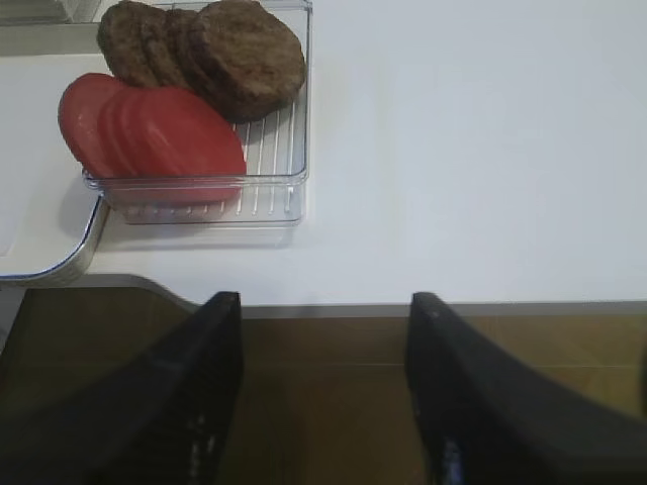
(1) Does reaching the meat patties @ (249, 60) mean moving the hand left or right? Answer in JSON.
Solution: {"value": "left"}
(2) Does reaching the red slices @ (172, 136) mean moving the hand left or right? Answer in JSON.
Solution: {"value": "left"}
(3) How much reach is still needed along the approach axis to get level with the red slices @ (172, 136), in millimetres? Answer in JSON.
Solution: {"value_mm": 192}
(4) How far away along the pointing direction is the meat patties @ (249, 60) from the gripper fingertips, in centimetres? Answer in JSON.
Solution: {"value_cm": 27.2}
